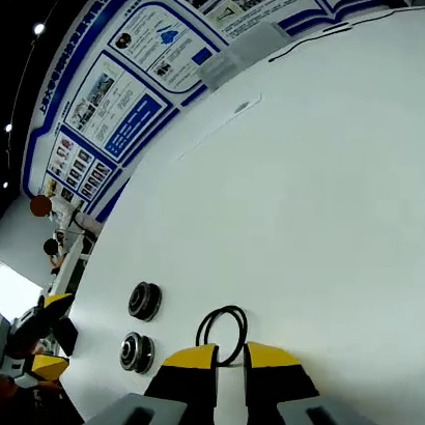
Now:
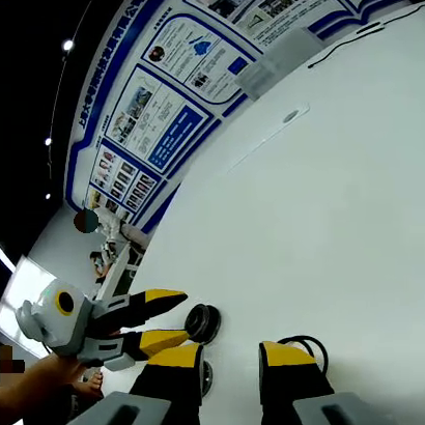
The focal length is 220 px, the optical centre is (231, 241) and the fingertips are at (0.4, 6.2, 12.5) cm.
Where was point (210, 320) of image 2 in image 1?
[151, 297]
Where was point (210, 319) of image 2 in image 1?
[151, 296]
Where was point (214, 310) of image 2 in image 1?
[155, 288]
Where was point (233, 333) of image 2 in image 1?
[175, 309]
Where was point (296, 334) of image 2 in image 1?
[226, 305]
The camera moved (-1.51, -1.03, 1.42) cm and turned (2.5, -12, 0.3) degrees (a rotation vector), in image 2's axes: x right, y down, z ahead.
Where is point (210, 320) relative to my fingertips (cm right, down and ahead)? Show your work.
Same point in image 1: (151, 297)
Lens distortion: too large to triangulate
Depth by eye ≈ 20.6 cm
Right of the camera ≈ -2.0 cm
Down from the camera ≈ 7.8 cm
From the fingertips = (right, down, depth) - fingertips = (-2.0, 7.8, 20.6) - (0.4, 6.2, 12.5) = (-2.4, 1.6, 8.1) cm
Between the fingers? no
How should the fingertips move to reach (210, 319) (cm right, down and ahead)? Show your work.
Same point in image 1: (151, 296)
Lens distortion: small
Without the rotation = (151, 296) rotated by (-2.5, 12, -0.3) degrees = (200, 304)
Shift in y = 304 - 319 = -15 px
Pixels from centre = 304 - 241 = 63 px
Depth = (focal length × move down - pixels from centre × move ahead) / shift = (220 × (-1.03) - 63 × 1.42) / (-15) = (-226.6 - 89.46) / (-15) = -316.06 / (-15) = 21.1 cm
Right of the camera ≈ -2.1 cm
Down from the camera ≈ 7.8 cm
From the fingertips = (right, down, depth) - fingertips = (-2.1, 7.8, 21.1) - (0.4, 6.2, 12.5) = (-2.5, 1.6, 8.6) cm
Between the fingers? no
